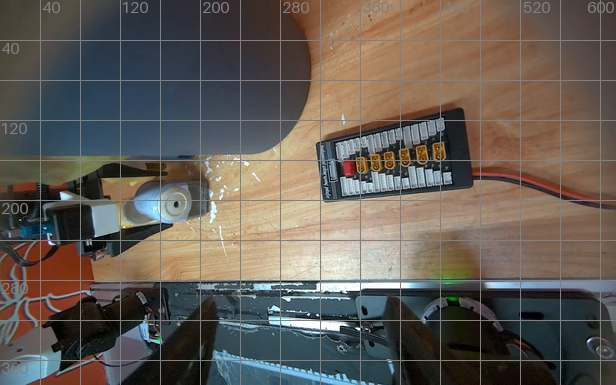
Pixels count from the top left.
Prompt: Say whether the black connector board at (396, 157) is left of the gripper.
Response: nope

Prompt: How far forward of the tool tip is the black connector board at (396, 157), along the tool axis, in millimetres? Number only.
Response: 146

